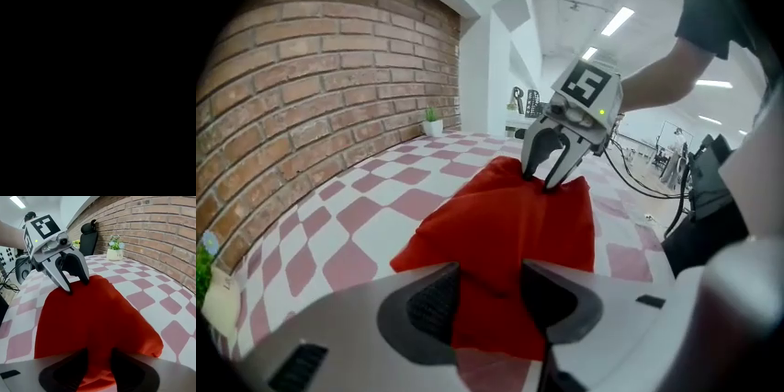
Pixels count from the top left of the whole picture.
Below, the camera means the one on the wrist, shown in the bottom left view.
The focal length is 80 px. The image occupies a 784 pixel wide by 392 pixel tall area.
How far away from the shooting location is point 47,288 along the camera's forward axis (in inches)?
12.01

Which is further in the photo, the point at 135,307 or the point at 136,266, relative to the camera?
the point at 136,266

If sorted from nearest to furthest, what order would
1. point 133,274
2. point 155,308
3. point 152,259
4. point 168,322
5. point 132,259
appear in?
1. point 168,322
2. point 155,308
3. point 133,274
4. point 152,259
5. point 132,259

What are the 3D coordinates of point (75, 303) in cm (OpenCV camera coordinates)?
(-4.9, 1.9, 17.2)

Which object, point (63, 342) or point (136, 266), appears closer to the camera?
point (63, 342)

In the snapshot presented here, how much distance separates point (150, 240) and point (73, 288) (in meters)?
0.575

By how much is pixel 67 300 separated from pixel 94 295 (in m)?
0.062

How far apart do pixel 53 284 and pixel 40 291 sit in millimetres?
59

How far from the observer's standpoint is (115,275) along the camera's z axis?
371 millimetres

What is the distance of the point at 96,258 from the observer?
0.667 m

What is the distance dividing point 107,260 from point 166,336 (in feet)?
1.928

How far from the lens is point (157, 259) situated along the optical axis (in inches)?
17.19

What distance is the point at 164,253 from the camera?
1.269 ft

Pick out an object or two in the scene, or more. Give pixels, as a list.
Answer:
- fabric [86,315]

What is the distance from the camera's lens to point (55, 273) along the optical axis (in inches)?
6.87

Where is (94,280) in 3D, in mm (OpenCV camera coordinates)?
(-9, -37, 227)

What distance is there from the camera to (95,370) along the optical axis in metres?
0.079

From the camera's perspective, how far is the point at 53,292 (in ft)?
0.657
